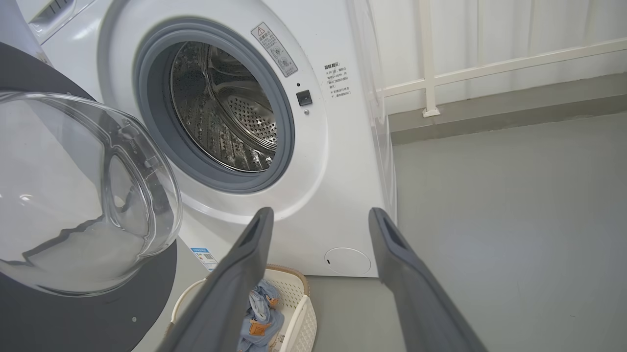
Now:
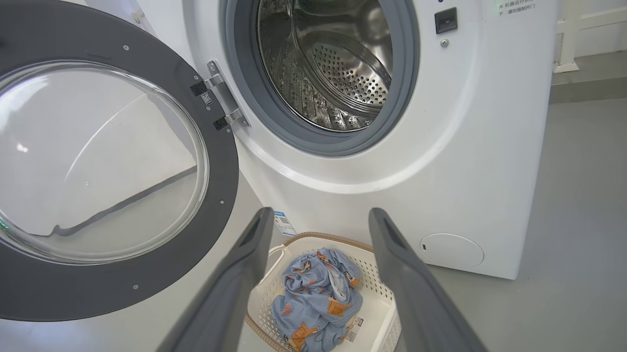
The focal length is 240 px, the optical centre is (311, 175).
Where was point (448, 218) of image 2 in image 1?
[337, 235]
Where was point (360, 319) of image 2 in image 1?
[282, 336]
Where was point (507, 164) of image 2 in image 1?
[361, 191]
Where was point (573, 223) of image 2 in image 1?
[436, 229]
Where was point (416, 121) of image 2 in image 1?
[300, 164]
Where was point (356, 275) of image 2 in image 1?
[274, 296]
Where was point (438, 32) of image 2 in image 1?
[301, 105]
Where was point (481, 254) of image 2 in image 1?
[366, 261]
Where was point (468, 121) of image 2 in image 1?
[330, 163]
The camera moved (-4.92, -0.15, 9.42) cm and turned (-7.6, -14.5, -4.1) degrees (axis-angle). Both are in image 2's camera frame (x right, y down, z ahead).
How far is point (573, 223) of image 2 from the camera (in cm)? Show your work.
Same point in image 1: (436, 229)
Lens distortion: too large to triangulate
Estimated depth ≈ 45.3 cm
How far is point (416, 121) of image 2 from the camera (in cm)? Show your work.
Same point in image 1: (300, 164)
Lens distortion: small
Corrected for the turn = (300, 164) rotated by (7.6, 14.5, 4.1) degrees = (364, 132)
Shift in x = 364 − 416 = -52 px
Pixels from centre = 364 − 311 = 53 px
Depth = (focal length × move right − pixels from centre × move ahead) ÷ shift = (240 × (-4.92) − 53 × 9.42) ÷ (-52) = (-1180.8 − 499.26) ÷ (-52) = -1680.06 ÷ (-52) = 32.3 cm
